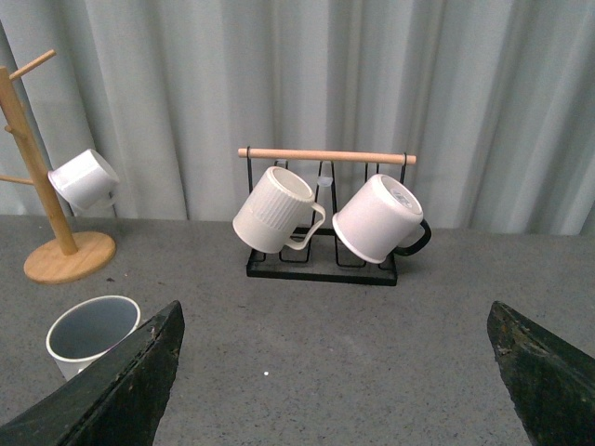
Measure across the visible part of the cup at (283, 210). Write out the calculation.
Actual size ≈ 11.2 cm
Opposite edges: (257, 249), (304, 182)
Size in pixels = √((304 - 257)² + (249 - 182)²) = 82 px
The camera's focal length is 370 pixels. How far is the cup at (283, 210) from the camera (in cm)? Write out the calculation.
Depth = focal length · actual size / size in pixels = 370 · 11.2 / 82 = 50.5 cm
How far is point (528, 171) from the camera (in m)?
0.63
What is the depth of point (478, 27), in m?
0.53
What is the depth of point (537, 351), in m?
0.08
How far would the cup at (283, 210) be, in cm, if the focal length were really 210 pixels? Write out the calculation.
Depth = focal length · actual size / size in pixels = 210 · 11.2 / 82 = 28.7 cm
